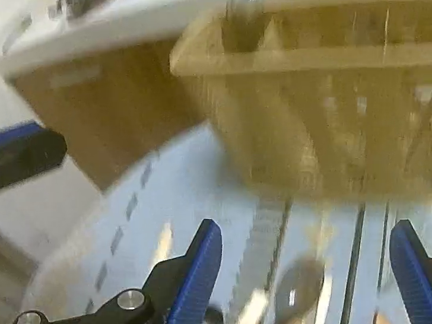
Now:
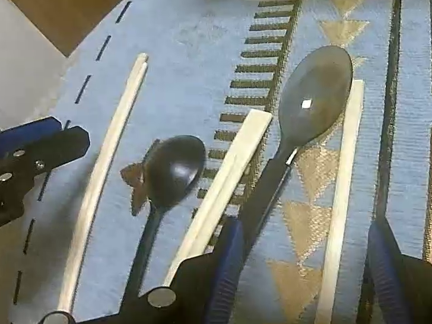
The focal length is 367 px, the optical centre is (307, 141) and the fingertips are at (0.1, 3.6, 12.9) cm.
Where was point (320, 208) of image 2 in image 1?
out of view
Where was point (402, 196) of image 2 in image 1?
out of view
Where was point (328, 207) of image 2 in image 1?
out of view
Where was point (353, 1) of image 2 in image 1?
[329, 207]
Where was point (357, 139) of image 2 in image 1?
[325, 318]
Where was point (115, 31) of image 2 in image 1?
[141, 194]
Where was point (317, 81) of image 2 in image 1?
[300, 277]
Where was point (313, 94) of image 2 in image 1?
[297, 287]
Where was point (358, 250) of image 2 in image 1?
out of view
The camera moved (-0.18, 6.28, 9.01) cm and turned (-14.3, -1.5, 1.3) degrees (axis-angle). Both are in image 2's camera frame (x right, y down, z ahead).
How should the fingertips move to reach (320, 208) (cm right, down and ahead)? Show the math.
Same point in image 1: out of view, so can't triangulate
Depth ≈ 15.6 cm
Right of the camera = (x - centre x) · depth / focal length = (320 - 307) · 15.6 / 367 = 0.6 cm
Down from the camera = (y - centre y) · depth / focal length = (208 - 141) · 15.6 / 367 = 2.8 cm
Offset = (right, down, depth) - fingertips = (0.6, 2.8, 15.6) - (0.1, 3.6, 12.9) = (0.5, -0.8, 2.7) cm
Would the fingertips close on that exact spot? no
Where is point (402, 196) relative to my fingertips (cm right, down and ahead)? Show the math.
Same point in image 1: out of view, so can't triangulate
Depth ≈ 14.8 cm
Right of the camera ≈ 4.0 cm
Down from the camera ≈ 2.3 cm
Offset = (right, down, depth) - fingertips = (4.0, 2.3, 14.8) - (0.1, 3.6, 12.9) = (3.9, -1.3, 1.9) cm
Would the fingertips close on that exact spot? no
